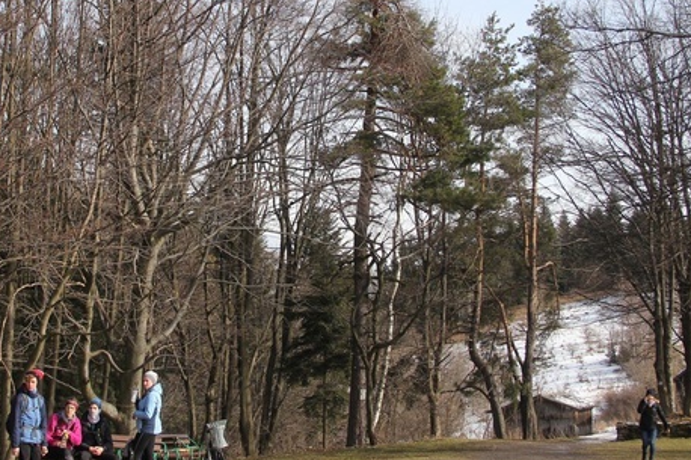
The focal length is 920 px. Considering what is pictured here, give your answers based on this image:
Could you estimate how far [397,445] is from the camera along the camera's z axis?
24.4 meters

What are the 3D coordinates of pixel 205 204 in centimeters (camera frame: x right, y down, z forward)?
(-274, -50, 1784)

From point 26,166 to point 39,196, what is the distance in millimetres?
716

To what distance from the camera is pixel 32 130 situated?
19.6 m

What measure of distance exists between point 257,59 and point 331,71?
12.5 feet

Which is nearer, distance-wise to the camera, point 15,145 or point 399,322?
point 15,145

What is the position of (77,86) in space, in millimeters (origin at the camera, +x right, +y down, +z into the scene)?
(-5107, -2737, 17100)

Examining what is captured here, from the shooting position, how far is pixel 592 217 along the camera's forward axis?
33610 millimetres

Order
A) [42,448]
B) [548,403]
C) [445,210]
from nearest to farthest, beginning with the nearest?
[42,448], [445,210], [548,403]

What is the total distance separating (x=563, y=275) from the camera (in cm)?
4012

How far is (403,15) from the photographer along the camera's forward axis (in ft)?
80.0

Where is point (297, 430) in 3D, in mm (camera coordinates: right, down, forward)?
(-2385, 9955, 45808)

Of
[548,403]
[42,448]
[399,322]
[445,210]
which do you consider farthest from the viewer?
[548,403]

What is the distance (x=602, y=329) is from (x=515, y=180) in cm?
4548

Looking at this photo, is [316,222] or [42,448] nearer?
[42,448]

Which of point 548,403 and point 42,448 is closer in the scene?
point 42,448

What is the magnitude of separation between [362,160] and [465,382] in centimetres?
1499

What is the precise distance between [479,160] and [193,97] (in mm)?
12784

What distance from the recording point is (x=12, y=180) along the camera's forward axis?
1916 centimetres

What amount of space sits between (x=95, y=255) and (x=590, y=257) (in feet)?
79.4

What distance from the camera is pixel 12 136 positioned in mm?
18805

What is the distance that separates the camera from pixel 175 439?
714 inches

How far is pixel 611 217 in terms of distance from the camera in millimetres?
32128
